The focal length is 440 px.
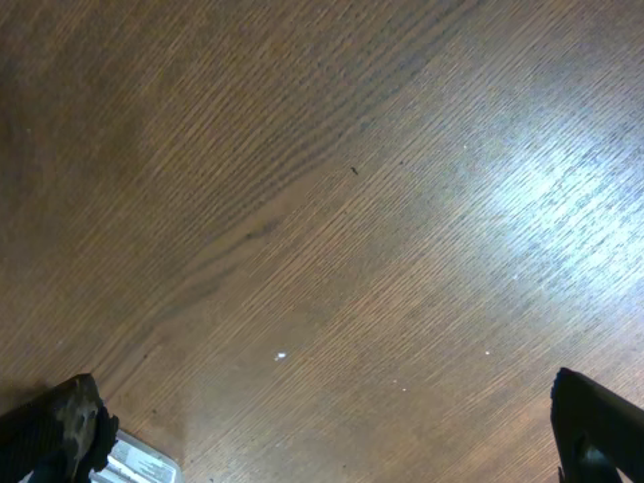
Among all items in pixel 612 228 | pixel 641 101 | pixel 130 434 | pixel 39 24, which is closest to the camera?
pixel 39 24

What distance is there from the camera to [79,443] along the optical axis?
3.33 inches

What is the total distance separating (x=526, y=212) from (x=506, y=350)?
95mm

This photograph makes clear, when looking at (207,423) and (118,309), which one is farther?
(207,423)

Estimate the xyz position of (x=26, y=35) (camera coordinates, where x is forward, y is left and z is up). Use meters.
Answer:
(0.200, 0.140, 0.097)

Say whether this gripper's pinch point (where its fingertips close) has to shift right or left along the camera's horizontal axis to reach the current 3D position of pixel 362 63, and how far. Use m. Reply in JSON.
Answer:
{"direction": "right", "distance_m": 0.023}

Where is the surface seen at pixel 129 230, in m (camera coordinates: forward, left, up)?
(0.236, 0.106, 0.006)

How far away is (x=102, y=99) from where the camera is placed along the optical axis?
0.212 metres

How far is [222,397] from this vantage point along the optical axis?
28.0cm

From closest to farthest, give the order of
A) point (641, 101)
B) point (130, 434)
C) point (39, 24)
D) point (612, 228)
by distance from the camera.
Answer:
point (39, 24), point (641, 101), point (612, 228), point (130, 434)

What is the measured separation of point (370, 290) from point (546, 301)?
0.114m

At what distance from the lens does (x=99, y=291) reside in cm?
24.7

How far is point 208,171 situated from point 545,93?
0.601 feet

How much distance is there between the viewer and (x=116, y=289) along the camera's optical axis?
24.8 cm

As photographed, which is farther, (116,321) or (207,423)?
(207,423)

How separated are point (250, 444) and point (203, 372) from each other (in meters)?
0.067

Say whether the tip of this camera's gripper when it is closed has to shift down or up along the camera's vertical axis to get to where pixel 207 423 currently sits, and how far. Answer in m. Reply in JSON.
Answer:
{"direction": "down", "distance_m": 0.086}

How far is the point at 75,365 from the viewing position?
0.263 meters

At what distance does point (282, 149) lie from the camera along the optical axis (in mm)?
229

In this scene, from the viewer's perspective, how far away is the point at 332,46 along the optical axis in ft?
0.703

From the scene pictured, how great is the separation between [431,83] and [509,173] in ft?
0.224

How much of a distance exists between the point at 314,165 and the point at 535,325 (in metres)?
0.178

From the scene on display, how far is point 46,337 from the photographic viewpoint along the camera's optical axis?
0.834ft

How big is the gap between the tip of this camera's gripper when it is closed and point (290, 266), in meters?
0.160

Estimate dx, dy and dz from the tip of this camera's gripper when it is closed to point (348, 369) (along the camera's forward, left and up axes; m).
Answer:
(0.187, -0.020, -0.048)

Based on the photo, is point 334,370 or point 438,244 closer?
point 438,244

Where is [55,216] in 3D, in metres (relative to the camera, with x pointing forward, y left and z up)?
(0.230, 0.144, 0.013)
